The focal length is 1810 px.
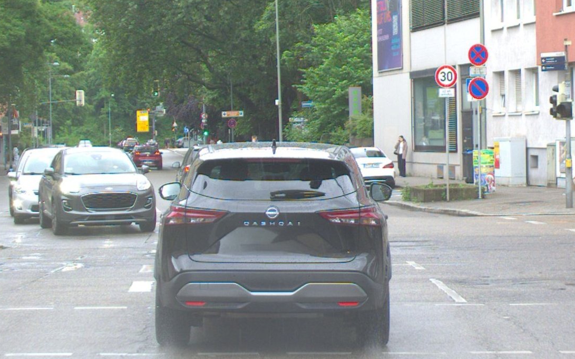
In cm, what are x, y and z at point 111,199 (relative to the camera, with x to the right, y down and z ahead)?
(-304, 35, 3142)

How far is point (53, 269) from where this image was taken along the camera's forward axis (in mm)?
23453

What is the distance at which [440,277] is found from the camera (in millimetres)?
21600

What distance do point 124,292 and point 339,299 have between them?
6.91 metres

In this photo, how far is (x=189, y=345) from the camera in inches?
528

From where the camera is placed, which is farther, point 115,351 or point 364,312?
point 115,351

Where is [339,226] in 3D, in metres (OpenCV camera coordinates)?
(0.37, 0.34, 12.94)

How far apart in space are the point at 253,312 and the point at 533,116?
43899mm

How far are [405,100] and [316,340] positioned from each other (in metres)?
60.5

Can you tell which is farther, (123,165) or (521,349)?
(123,165)

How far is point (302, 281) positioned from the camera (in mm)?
12981

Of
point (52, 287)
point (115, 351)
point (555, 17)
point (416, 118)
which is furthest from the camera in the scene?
point (416, 118)

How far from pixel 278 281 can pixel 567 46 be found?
39739 millimetres

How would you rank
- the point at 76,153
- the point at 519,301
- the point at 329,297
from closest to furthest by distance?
the point at 329,297
the point at 519,301
the point at 76,153

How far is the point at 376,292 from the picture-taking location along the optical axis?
1304 centimetres

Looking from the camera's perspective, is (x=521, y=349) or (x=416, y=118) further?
(x=416, y=118)

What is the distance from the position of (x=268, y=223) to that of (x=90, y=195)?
1873cm

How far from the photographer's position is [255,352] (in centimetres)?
1365

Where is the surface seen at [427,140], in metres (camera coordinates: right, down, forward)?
(5.43, -1.48, 69.70)

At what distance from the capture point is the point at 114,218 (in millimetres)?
31672

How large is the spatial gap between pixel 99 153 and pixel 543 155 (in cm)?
2448

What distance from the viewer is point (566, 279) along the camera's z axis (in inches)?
823

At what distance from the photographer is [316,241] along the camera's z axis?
12.9m
